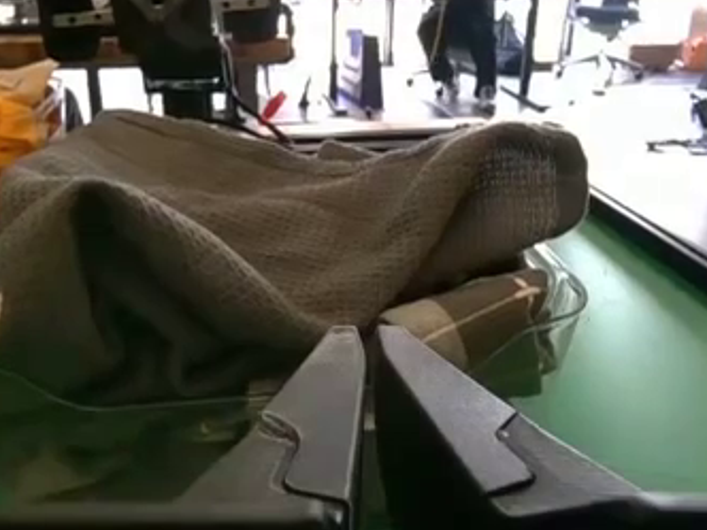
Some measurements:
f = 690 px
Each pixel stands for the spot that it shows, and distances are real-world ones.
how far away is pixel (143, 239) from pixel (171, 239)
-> 0.008 m
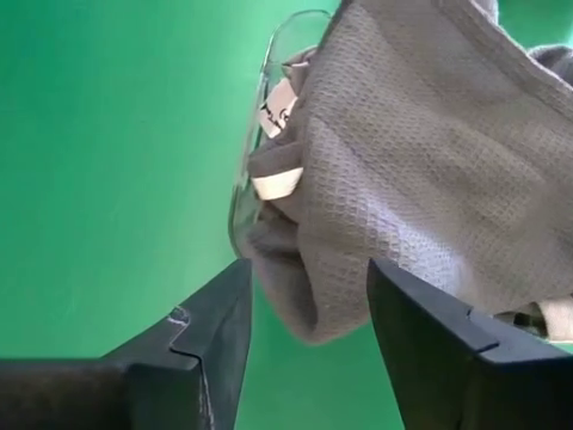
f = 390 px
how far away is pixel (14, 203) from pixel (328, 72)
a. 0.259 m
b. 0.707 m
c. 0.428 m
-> a
